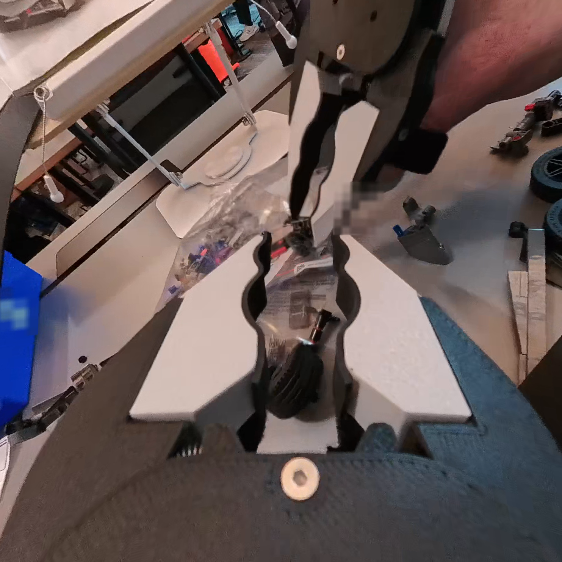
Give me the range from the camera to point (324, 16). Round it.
~6 inches

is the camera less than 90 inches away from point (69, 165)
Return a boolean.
false

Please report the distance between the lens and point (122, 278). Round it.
~16 inches

